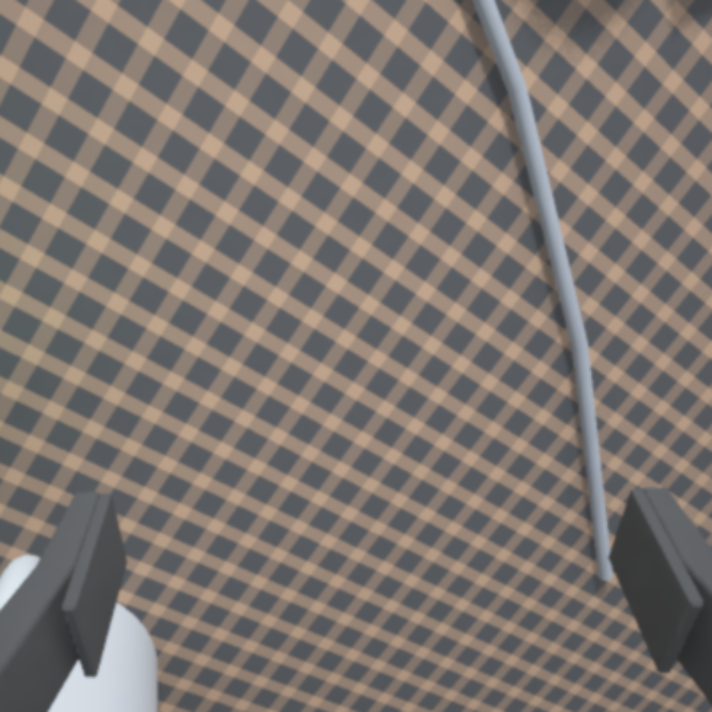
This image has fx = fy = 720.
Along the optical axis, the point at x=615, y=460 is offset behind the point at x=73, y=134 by 3.1 inches.
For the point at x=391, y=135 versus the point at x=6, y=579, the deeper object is the point at x=391, y=135.
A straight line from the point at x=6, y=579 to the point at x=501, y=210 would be 6.5 inches long.
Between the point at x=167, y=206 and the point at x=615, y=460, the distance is 6.8 inches.
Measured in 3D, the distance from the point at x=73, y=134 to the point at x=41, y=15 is 1.0 inches.
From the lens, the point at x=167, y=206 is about 7.5 inches away.
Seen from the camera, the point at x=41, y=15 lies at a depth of 6.7 inches.
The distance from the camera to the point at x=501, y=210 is 8.5 inches.
